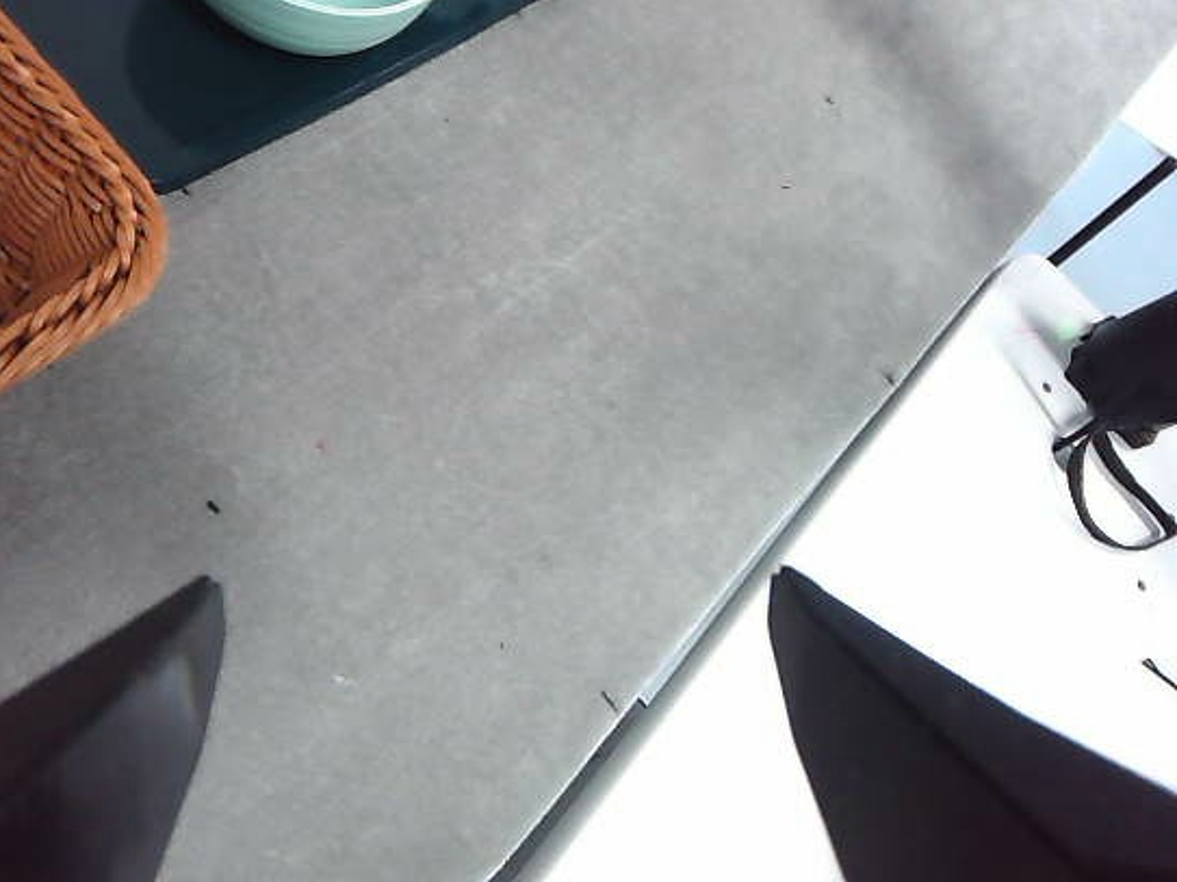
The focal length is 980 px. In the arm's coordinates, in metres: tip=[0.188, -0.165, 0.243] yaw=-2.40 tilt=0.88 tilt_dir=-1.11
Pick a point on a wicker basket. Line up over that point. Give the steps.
Wicker basket: pixel (29, 232)
Spot straight below the gripper: (279, 766)
Error right in the picture ≈ -0.101 m
Error up in the picture ≈ 0.156 m
Picture right, in the arm's axes = (cos(yaw), sin(yaw)) = (cos(-2.40), sin(-2.40)) = (-0.737, -0.675)
Picture up, in the arm's axes = (-sin(yaw), cos(yaw)) = (0.675, -0.737)
Move = error right * picture right + error up * picture up = -0.101 * (-0.737, -0.675) + 0.156 * (0.675, -0.737) = (0.180, -0.047) m
Goal = tip + move = (0.188, -0.165) + (0.180, -0.047) = (0.368, -0.212) m
Length of the move = sqrt(0.180^2 + (-0.047)^2) = 0.186 m
Lined up before the move (within 0.02 m)? 0.186 >= 0.02, so no
